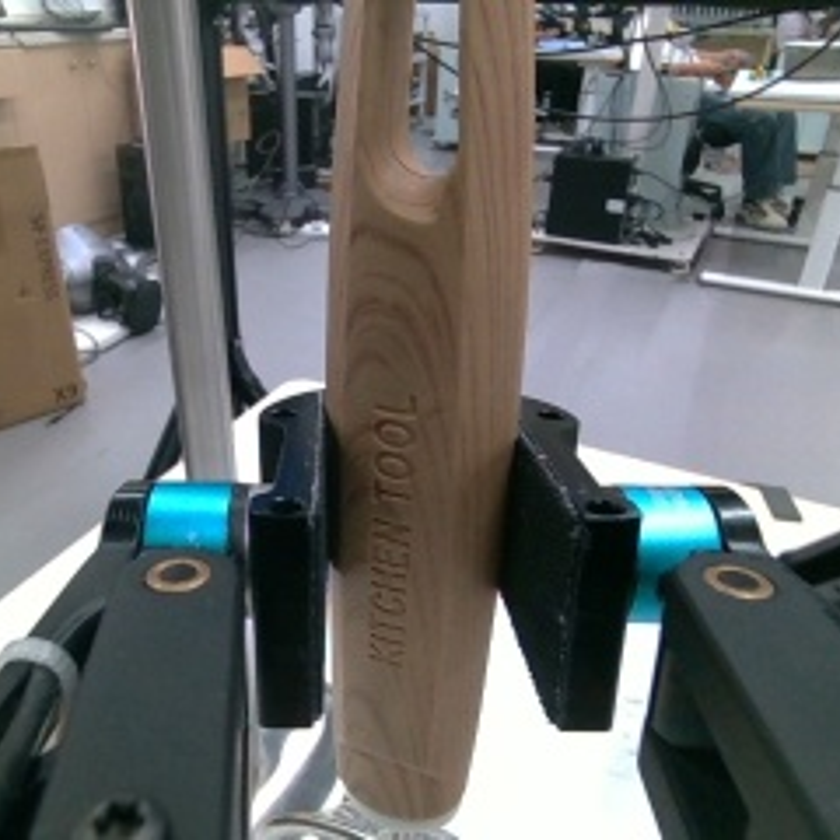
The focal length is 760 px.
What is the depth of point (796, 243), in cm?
336.9
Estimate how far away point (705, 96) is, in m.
3.088
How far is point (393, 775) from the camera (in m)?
0.119
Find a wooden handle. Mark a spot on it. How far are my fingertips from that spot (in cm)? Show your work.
Where the fingertips would meet: at (401, 470), depth: about 11.4 cm
Wooden handle: at (432, 232), depth: about 8.3 cm
Ahead = object depth - fingertip depth = 8.3 - 11.4 = -3.1 cm
Right of the fingertips: about 0.1 cm
Down from the fingertips: about -2.8 cm
Straight-line distance = sqrt(ahead^2 + right^2 + down^2) = sqrt((-3.1)^2 + 0.1^2 + (-2.8)^2) = 4.2 cm
